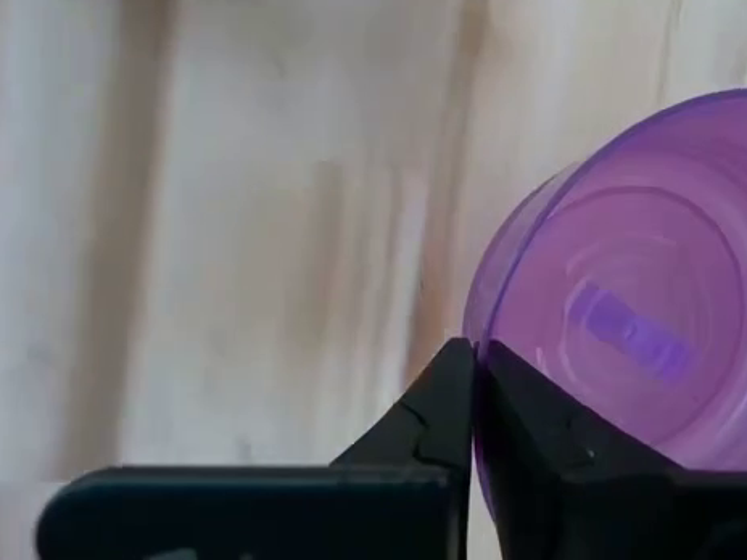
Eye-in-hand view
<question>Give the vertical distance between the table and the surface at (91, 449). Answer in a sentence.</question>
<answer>Its height is 0.0 inches.</answer>
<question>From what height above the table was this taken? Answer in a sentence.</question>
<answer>It's 7.0 inches up.</answer>
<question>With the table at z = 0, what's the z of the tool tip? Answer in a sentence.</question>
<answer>The drop is 3.1 inches.</answer>
